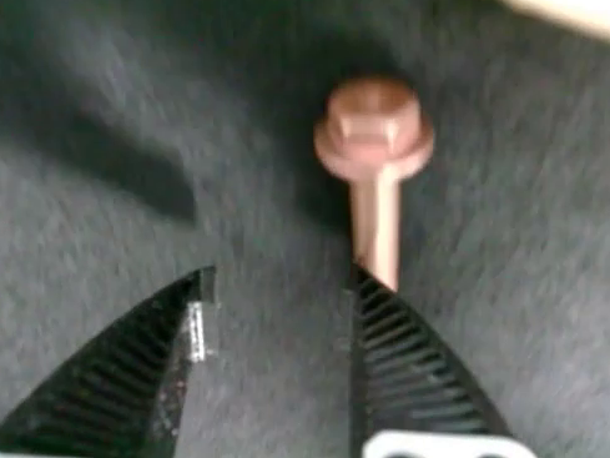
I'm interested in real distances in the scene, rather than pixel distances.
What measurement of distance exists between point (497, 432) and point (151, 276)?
0.088 meters

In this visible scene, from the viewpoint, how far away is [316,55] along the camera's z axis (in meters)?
0.109

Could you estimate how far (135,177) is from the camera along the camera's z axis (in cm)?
12.4

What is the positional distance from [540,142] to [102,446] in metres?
0.101

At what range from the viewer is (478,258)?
0.459 ft

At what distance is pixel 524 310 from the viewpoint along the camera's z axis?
150mm

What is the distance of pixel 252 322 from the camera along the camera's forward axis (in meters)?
0.152

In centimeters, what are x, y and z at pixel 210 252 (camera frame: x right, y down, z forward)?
(-2.3, 0.6, 13.8)

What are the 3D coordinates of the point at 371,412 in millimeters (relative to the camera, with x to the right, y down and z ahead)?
(10, 29, 90)

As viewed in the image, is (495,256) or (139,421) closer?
(139,421)

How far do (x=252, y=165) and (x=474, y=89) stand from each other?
48mm

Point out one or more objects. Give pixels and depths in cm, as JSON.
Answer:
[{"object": "bare copper bolt", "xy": [373, 162], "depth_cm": 11.1}]

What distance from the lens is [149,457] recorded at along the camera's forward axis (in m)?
0.086

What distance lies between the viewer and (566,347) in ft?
0.518

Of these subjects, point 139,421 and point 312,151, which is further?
point 312,151

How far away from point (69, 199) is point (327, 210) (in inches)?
2.34

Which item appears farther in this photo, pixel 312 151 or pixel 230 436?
pixel 230 436

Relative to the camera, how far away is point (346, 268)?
142 millimetres
